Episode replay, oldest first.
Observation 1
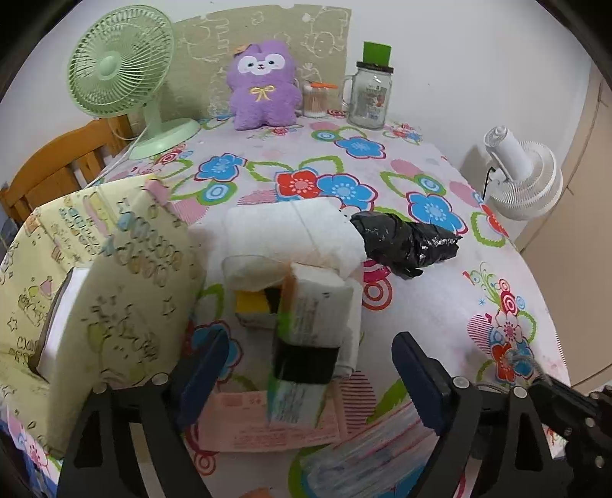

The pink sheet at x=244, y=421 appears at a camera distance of 0.114 meters.
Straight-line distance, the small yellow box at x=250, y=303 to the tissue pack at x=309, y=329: 0.069 meters.
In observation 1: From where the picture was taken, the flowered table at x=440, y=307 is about 0.172 meters away.
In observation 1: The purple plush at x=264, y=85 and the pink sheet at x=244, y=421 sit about 0.475 meters from each other.
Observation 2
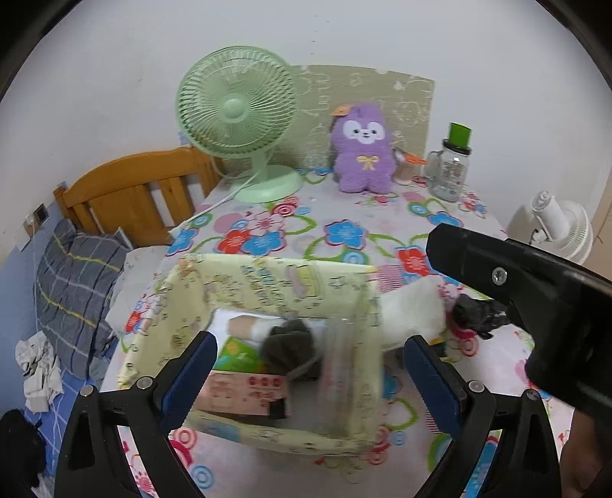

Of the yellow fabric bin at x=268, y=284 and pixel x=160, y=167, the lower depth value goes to the yellow fabric bin at x=268, y=284.
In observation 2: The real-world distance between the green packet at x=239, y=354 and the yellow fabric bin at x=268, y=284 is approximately 0.077 meters.
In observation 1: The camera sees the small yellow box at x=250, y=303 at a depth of 0.144 meters.
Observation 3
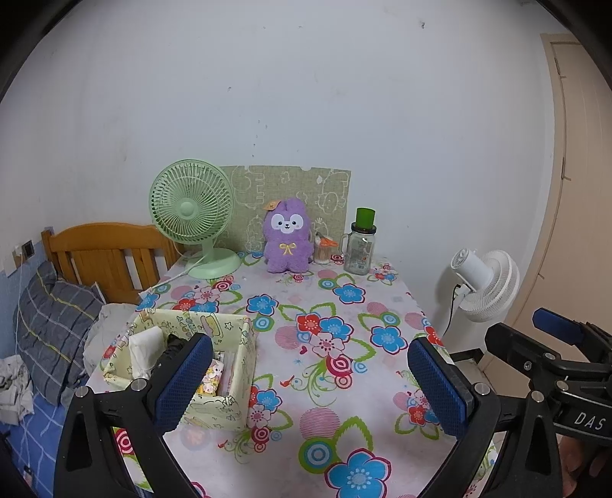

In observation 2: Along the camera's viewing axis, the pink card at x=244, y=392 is 0.183 meters out.
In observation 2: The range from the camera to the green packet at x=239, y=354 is 0.213 meters.
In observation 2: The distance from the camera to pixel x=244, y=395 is 0.181 meters.
